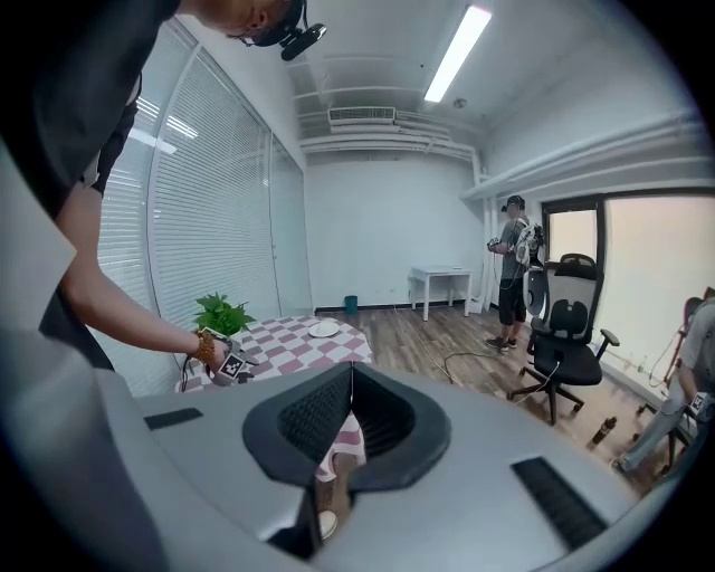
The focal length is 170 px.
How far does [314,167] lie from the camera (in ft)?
8.56

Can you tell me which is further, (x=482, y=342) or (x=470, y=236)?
(x=470, y=236)

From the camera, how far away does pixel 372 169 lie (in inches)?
103.67

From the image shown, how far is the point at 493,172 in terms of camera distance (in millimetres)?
2144

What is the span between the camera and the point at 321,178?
8.670 ft

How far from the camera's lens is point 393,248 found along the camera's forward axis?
2862 mm

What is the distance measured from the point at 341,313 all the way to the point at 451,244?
2.38 m

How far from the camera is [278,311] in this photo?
1.60 metres

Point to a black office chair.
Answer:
(564, 334)

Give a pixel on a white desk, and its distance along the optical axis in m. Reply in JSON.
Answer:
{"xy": [440, 270], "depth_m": 2.400}

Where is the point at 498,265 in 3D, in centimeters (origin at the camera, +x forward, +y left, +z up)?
(248.3, -254.0, 24.6)

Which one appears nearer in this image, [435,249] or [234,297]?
[234,297]

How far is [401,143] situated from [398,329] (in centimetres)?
285.5

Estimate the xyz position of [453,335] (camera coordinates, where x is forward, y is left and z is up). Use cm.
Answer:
(195.7, -125.3, -73.7)

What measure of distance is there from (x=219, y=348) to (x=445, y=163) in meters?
3.79

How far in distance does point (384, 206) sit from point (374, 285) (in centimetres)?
139.6

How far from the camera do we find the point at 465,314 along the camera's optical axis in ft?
8.19

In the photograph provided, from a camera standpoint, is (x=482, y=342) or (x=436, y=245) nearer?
(x=482, y=342)

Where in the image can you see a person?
[516,268]

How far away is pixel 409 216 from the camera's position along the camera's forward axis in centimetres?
276.1
